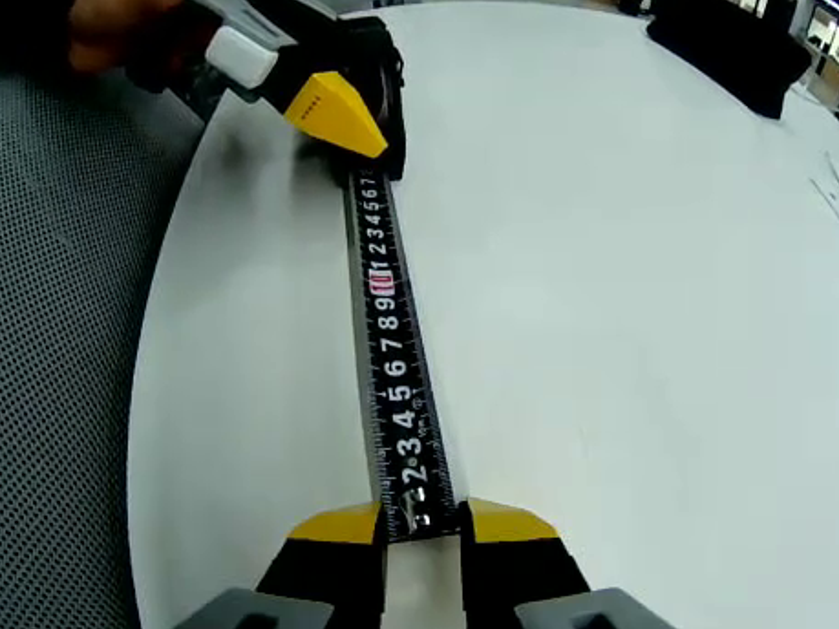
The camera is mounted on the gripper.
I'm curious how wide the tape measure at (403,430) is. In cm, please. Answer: Around 2.4 centimetres, I'd say.
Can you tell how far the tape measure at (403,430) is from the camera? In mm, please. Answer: The camera is 127 millimetres from the tape measure at (403,430).
